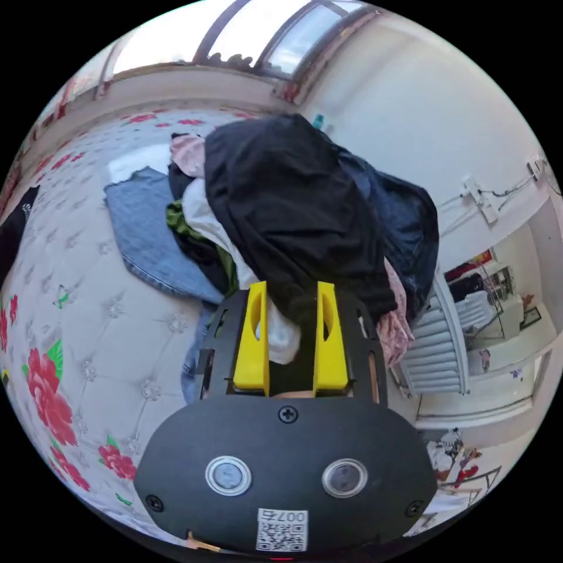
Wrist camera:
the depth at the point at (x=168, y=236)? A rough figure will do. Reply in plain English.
The point at (x=168, y=236) sits 10 inches from the camera.
